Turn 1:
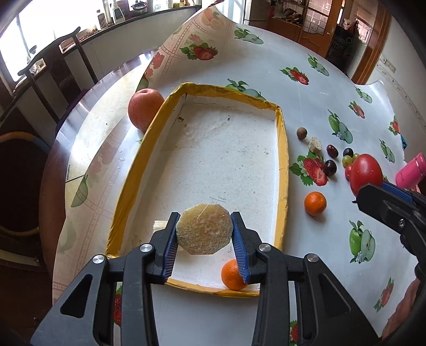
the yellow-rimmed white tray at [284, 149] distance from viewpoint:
21.6 centimetres
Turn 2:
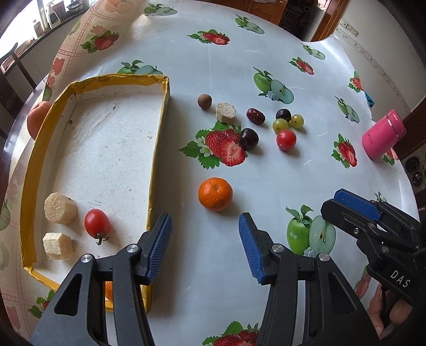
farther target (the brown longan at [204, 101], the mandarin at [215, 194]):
The brown longan
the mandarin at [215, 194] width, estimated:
3.6 centimetres
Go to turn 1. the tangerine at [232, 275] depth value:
14.5 centimetres
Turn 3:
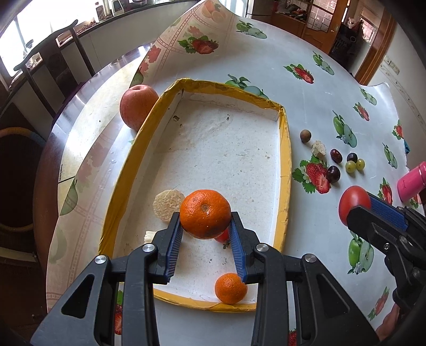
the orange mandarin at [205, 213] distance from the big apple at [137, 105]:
18.8 centimetres
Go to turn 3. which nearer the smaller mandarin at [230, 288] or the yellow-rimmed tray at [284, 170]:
The smaller mandarin
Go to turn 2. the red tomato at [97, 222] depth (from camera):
13.7 centimetres
